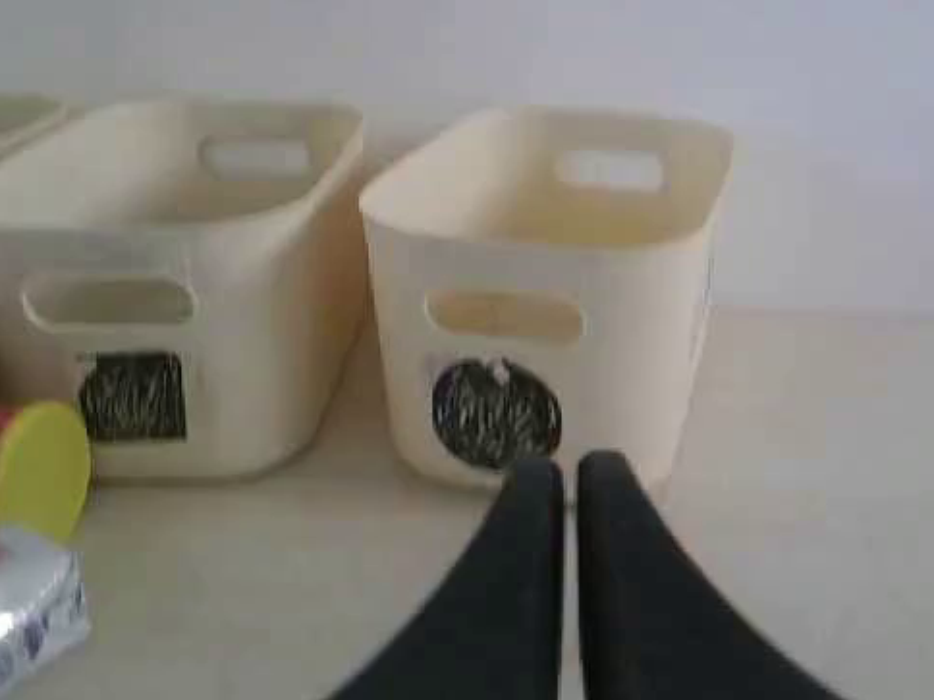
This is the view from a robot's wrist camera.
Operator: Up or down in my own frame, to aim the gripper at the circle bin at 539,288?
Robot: Down
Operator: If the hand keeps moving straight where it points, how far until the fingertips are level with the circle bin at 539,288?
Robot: 30.6 cm
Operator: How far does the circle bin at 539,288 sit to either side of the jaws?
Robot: Left 1.3 cm
